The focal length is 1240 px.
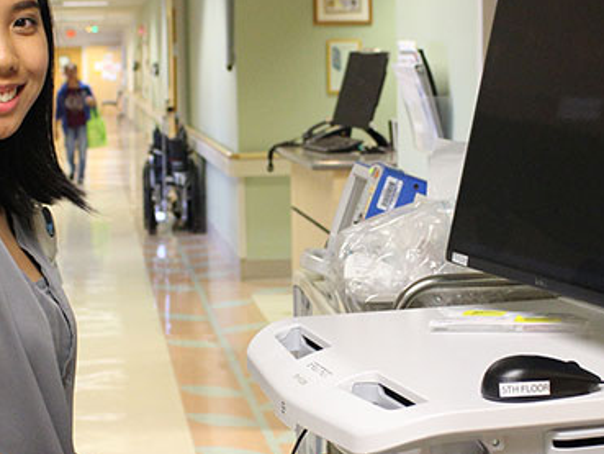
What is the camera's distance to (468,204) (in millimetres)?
1790

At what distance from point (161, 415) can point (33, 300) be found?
407 centimetres

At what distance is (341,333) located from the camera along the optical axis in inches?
62.8

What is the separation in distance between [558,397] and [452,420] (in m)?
0.12

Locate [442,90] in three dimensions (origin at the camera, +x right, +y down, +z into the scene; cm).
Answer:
(42, -40, 368)

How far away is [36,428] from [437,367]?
47 cm

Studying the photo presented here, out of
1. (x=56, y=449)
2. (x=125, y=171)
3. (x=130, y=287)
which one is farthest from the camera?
(x=125, y=171)

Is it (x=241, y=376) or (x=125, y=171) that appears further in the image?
(x=125, y=171)

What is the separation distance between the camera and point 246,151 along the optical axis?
356 inches

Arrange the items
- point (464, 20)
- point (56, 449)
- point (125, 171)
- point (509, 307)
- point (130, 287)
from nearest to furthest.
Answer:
1. point (56, 449)
2. point (509, 307)
3. point (464, 20)
4. point (130, 287)
5. point (125, 171)

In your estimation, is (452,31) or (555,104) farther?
(452,31)

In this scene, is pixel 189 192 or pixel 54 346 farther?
pixel 189 192

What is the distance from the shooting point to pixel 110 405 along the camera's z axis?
5617mm

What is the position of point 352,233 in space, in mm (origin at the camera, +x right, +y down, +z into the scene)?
(96, 13, 2338)

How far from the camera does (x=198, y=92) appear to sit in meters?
11.9

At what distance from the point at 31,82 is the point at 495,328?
2.17 feet

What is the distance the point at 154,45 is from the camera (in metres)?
20.3

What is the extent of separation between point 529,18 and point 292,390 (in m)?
0.66

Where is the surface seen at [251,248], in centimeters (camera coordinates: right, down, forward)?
(-37, 16, 900)

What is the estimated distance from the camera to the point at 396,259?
2.21m

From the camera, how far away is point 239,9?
8.78m

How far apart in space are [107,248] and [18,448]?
9.21 meters

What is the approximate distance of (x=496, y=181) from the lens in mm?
1730
